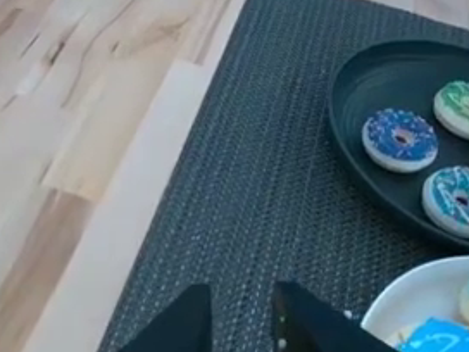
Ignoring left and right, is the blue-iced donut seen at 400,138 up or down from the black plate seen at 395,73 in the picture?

down

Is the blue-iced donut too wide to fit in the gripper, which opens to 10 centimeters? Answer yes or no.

no

